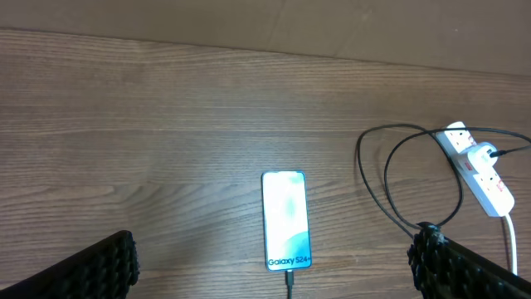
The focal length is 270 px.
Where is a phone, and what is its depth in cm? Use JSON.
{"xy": [286, 227], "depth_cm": 44.3}
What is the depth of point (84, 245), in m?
0.377
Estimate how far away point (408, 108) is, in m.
0.573
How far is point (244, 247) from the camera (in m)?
0.429
